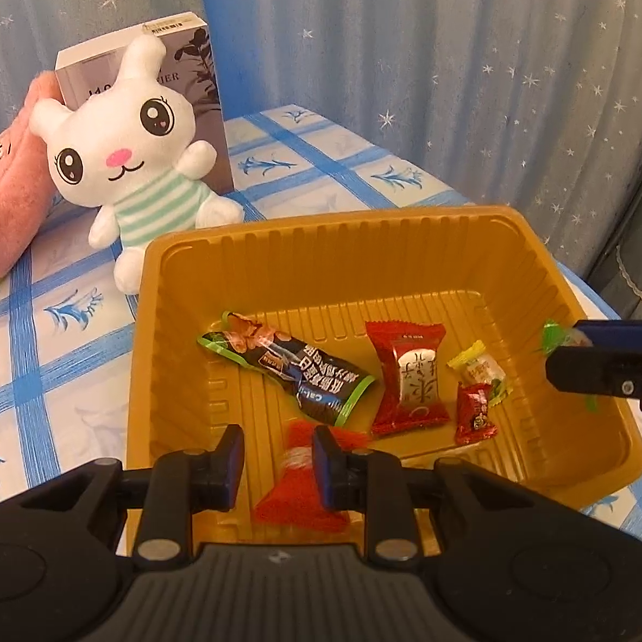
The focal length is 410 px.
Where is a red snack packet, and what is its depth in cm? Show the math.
Position in the image: (404, 348)
Endpoints: (405, 322), (411, 428)
Size in pixels = √((411 − 405)² + (428 − 322)²) = 106 px
Actual size ≈ 6.4 cm
Distance from the camera = focal length × actual size ÷ size in pixels = 410 × 6.4 ÷ 106 = 24.8 cm
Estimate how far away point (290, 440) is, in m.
0.234
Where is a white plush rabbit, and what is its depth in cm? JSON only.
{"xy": [124, 155], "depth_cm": 25.2}
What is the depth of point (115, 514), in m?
0.082
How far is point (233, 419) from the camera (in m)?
0.249
